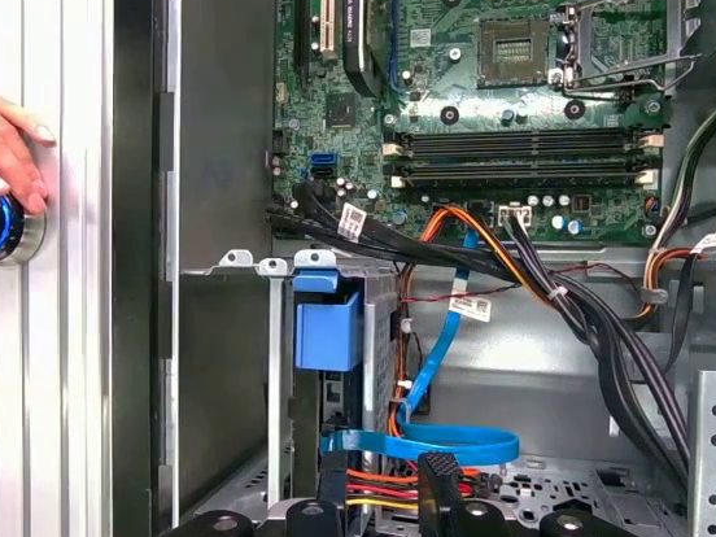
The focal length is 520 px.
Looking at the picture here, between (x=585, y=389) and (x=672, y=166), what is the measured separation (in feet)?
0.481

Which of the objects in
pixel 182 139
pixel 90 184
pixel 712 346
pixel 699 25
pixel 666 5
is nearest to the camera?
pixel 182 139

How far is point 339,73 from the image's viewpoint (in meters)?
0.348

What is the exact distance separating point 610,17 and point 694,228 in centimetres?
13.6

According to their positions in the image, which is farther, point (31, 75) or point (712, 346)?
point (31, 75)

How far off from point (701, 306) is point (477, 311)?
0.107 m

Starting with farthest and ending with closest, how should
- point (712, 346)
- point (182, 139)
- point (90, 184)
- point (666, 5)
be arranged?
point (90, 184)
point (666, 5)
point (712, 346)
point (182, 139)

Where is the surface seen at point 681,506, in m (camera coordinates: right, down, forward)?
(0.128, 0.094, 0.201)

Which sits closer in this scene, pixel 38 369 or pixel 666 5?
pixel 666 5

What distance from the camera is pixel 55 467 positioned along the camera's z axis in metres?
0.426

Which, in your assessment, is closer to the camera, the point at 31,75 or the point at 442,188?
the point at 442,188

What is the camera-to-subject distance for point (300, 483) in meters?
0.212

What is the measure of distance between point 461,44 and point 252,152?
15.0cm

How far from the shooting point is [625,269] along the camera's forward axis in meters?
0.314

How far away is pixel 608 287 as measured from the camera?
0.318m

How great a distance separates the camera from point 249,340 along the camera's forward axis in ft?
1.089

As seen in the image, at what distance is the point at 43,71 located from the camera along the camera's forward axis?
1.393ft

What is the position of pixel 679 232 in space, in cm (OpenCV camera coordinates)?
(18.9, -2.1, 30.3)

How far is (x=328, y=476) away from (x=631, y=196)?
0.260 m

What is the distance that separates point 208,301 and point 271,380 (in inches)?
3.13

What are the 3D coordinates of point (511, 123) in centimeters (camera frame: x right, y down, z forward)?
(9.6, -9.0, 32.3)

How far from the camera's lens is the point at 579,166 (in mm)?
304

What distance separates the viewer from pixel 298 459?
0.697 feet
